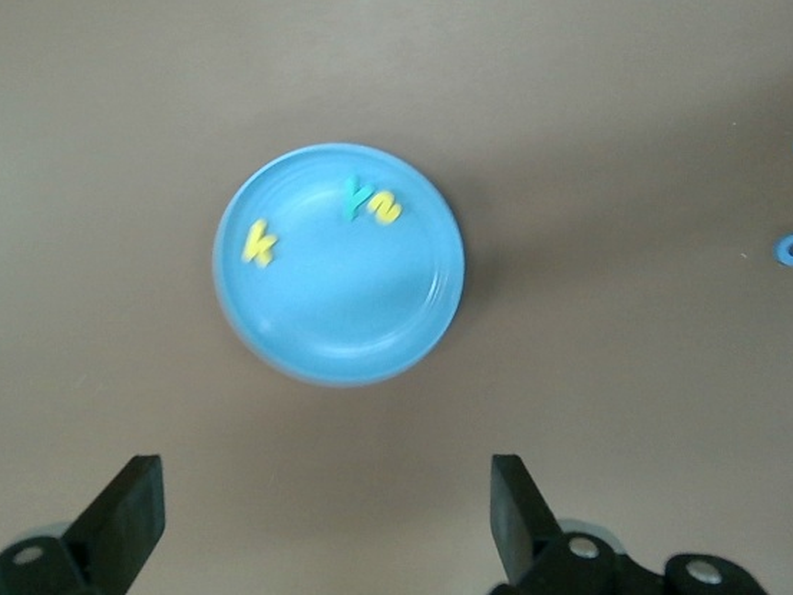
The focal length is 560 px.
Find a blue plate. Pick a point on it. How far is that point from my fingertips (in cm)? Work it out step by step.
Where the fingertips would meet: at (329, 467), depth: about 16.4 cm
Blue plate: at (339, 257), depth: about 45.5 cm
Forward = object depth - fingertip depth = 45.5 - 16.4 = 29.1 cm
Right of the fingertips: about -1.0 cm
Down from the fingertips: about -6.2 cm
Total distance = sqrt(forward^2 + right^2 + down^2) = sqrt(29.1^2 + (-1.0)^2 + (-6.2)^2) = 29.8 cm
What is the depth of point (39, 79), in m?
0.44
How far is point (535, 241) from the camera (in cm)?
44.7
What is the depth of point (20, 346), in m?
0.51
